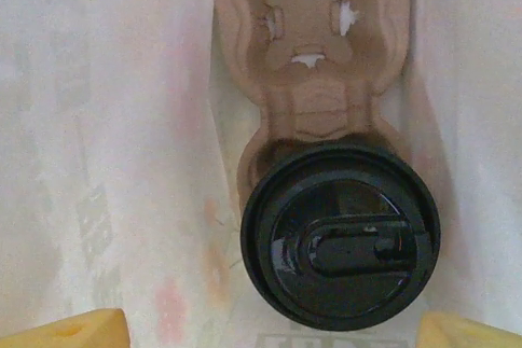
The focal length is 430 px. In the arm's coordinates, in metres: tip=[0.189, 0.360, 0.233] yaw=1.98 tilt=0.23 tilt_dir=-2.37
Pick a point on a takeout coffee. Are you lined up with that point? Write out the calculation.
Takeout coffee: at (340, 234)
Going straight down, the gripper lands at: (290, 208)
Error right in the image ≈ 0.021 m
Error up in the image ≈ -0.010 m
Image right, in the arm's axes = (cos(yaw), sin(yaw)) = (cos(1.98), sin(1.98)) = (-0.398, 0.917)
Image up, in the arm's axes = (-sin(yaw), cos(yaw)) = (-0.917, -0.398)
Move = error right × image right + error up × image up = 0.021 × (-0.398, 0.917) + (-0.010) × (-0.917, -0.398) = (0.001, 0.023) m
Target = tip + move = (0.189, 0.360) + (0.001, 0.023) = (0.190, 0.383) m
Length of the move = √(0.001² + 0.023²) = 0.023 m
Lined up (within 0.02 m)? 0.023 ≥ 0.02, so no
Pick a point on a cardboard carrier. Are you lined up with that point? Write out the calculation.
Cardboard carrier: at (307, 18)
Going straight down, the gripper lands at: (290, 208)
Error right in the image ≈ 0.005 m
Error up in the image ≈ 0.089 m
Image right, in the arm's axes = (cos(yaw), sin(yaw)) = (cos(1.98), sin(1.98)) = (-0.398, 0.917)
Image up, in the arm's axes = (-sin(yaw), cos(yaw)) = (-0.917, -0.398)
Move = error right × image right + error up × image up = 0.005 × (-0.398, 0.917) + 0.089 × (-0.917, -0.398) = (-0.084, -0.031) m
Target = tip + move = (0.189, 0.360) + (-0.084, -0.031) = (0.105, 0.329) m
Length of the move = √((-0.084)² + (-0.031)²) = 0.090 m
Lined up (within 0.02 m)? 0.090 ≥ 0.02, so no
